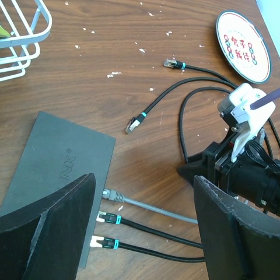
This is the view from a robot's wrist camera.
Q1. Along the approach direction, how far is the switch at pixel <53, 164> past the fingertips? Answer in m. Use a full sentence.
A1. The fingertips would come level with the switch at pixel <53, 164> after a forward move of 0.073 metres.

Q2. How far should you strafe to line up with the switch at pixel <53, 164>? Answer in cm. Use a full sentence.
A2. To line the gripper up with the switch at pixel <53, 164>, it needs to move 10.8 centimetres left.

